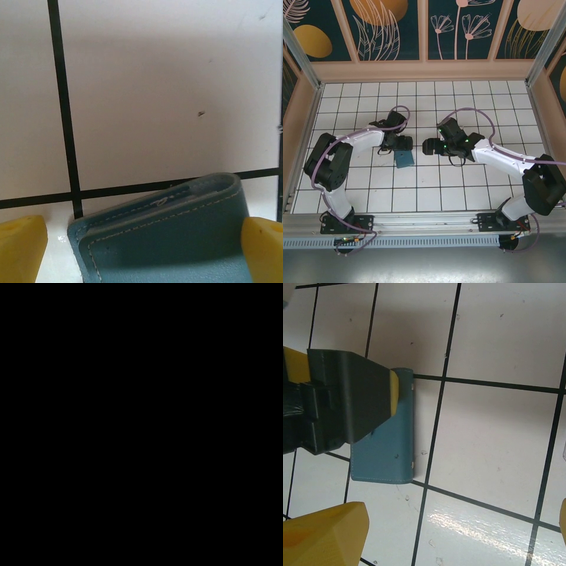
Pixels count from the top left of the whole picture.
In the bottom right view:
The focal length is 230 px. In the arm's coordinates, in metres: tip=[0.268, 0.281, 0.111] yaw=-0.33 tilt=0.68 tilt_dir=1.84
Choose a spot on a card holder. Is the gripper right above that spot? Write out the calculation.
Card holder: pixel (382, 460)
Going straight down, the gripper lands at: (515, 479)
Error right in the picture ~ -0.117 m
Error up in the picture ~ 0.015 m
Picture right, in the arm's axes = (cos(yaw), sin(yaw)) = (cos(-0.33), sin(-0.33)) = (0.946, -0.324)
Picture up, in the arm's axes = (-sin(yaw), cos(yaw)) = (0.324, 0.946)
Move = error right * picture right + error up * picture up = -0.117 * (0.946, -0.324) + 0.015 * (0.324, 0.946) = (-0.106, 0.052) m
Target = tip + move = (0.268, 0.281) + (-0.106, 0.052) = (0.162, 0.333) m
Length of the move = sqrt((-0.106)**2 + 0.052**2) = 0.118 m
Lined up (within 0.02 m)? 0.118 >= 0.02, so no
